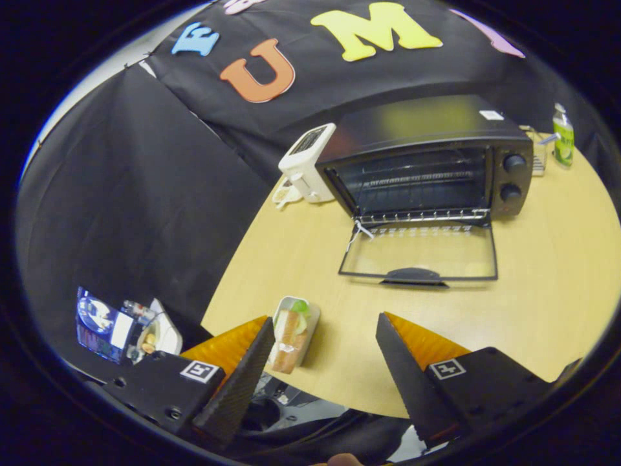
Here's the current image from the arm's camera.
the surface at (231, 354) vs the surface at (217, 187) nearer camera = surface at (231, 354)
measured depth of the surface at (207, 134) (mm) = 817
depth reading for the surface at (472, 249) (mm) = 278
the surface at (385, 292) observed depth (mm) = 322
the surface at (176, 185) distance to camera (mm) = 806
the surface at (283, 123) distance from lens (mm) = 707
